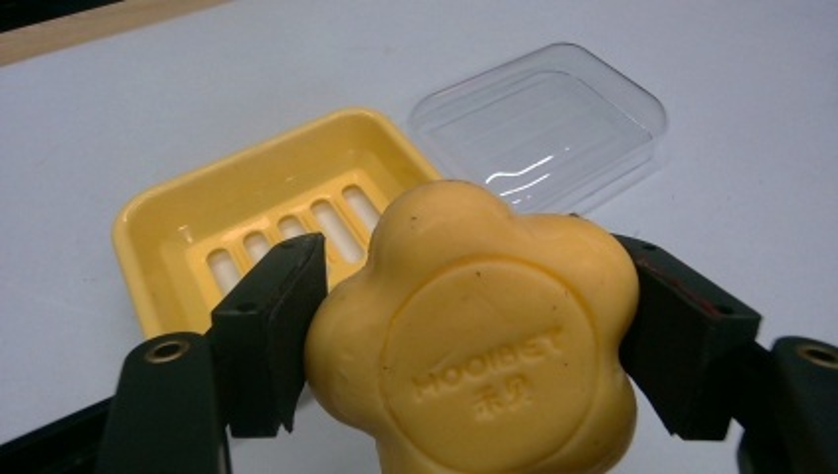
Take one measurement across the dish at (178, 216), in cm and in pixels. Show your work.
Real size ≈ 12.8 cm
Opposite edges: (126, 284), (426, 161)
Size in pixels = √((426 − 126)² + (284 − 161)²) = 324 px
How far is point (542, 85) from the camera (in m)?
0.279
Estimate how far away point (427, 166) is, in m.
0.191
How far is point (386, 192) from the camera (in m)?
0.215
